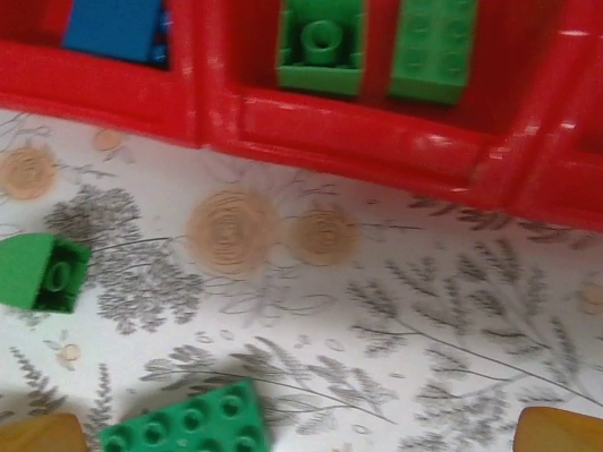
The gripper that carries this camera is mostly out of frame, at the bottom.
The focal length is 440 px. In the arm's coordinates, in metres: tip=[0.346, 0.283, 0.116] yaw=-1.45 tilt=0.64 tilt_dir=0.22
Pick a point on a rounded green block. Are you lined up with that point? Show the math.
Rounded green block: at (31, 270)
Spot straight below the gripper: (315, 391)
Gap right in the picture ≈ -0.110 m
Gap up in the picture ≈ 0.051 m
Picture right, in the arm's axes = (cos(yaw), sin(yaw)) = (cos(-1.45), sin(-1.45)) = (0.121, -0.993)
Picture up, in the arm's axes = (-sin(yaw), cos(yaw)) = (0.993, 0.121)
Move = gap right · picture right + gap up · picture up = -0.110 · (0.121, -0.993) + 0.051 · (0.993, 0.121) = (0.037, 0.115) m
Target = tip + move = (0.346, 0.283) + (0.037, 0.115) = (0.383, 0.398) m
Distance to move = √(0.037² + 0.115²) = 0.121 m
Lined up (within 0.02 m)? 0.121 ≥ 0.02, so no
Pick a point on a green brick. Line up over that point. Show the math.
Green brick: at (184, 441)
Spot straight below the gripper: (315, 391)
Gap right in the picture ≈ -0.051 m
Gap up in the picture ≈ -0.017 m
Picture right, in the arm's axes = (cos(yaw), sin(yaw)) = (cos(-1.45), sin(-1.45)) = (0.121, -0.993)
Picture up, in the arm's axes = (-sin(yaw), cos(yaw)) = (0.993, 0.121)
Move = gap right · picture right + gap up · picture up = -0.051 · (0.121, -0.993) + (-0.017) · (0.993, 0.121) = (-0.023, 0.049) m
Target = tip + move = (0.346, 0.283) + (-0.023, 0.049) = (0.323, 0.332) m
Distance to move = √((-0.023)² + 0.049²) = 0.054 m
Already lined up (within 0.02 m)? 0.054 ≥ 0.02, so no
